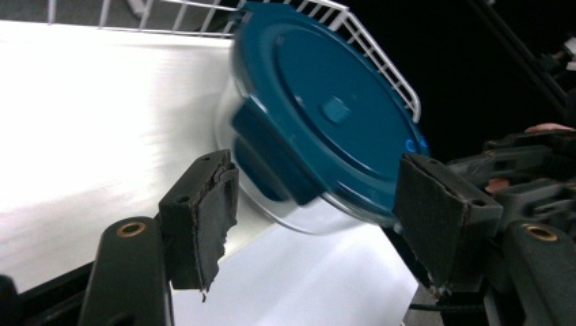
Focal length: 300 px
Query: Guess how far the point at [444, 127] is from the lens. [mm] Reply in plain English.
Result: From the lens, the point at [444, 127] is about 1110 mm away.
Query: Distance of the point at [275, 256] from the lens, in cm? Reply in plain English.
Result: In camera coordinates, the point at [275, 256] has a depth of 41.0 cm.
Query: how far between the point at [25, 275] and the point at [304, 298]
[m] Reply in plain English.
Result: The direct distance between the point at [25, 275] and the point at [304, 298] works out to 0.304 m.
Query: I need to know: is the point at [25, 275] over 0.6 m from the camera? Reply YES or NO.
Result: NO.
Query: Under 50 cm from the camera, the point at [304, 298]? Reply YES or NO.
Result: YES.
